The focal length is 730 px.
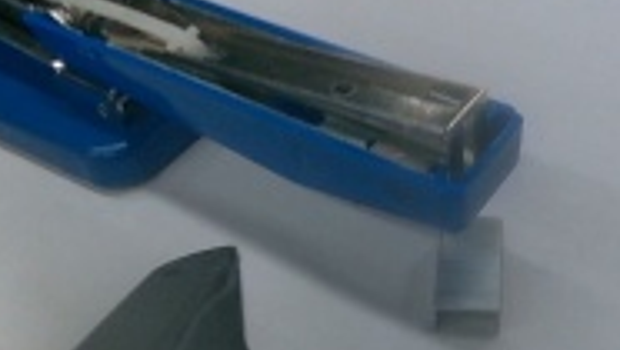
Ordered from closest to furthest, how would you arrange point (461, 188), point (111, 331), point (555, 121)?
point (111, 331), point (461, 188), point (555, 121)

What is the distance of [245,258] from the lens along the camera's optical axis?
0.525ft

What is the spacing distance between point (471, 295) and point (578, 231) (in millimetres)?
34

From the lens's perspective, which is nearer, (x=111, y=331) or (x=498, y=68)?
(x=111, y=331)

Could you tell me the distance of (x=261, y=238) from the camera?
0.163m

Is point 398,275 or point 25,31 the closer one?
point 398,275

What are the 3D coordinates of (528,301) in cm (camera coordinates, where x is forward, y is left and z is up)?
(14.1, -4.4, -2.6)

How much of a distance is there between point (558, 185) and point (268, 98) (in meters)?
0.069

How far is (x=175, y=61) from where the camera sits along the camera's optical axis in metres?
0.161

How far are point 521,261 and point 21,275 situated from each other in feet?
0.353

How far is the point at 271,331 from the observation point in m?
0.146

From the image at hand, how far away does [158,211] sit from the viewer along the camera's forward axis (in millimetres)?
174

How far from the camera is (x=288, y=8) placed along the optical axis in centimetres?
22.8

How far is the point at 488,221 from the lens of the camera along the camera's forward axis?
0.483 ft

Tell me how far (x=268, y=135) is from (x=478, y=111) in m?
0.042

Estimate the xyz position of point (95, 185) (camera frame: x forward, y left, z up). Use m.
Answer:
(0.183, 0.050, -0.003)

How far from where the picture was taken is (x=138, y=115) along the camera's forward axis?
17.9 centimetres

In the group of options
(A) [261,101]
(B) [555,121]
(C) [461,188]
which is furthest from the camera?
(B) [555,121]

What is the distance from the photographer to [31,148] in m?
0.189

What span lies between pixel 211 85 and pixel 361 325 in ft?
0.184

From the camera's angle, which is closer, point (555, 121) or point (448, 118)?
point (448, 118)

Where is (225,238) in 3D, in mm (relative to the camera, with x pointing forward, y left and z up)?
(165, 18, -14)
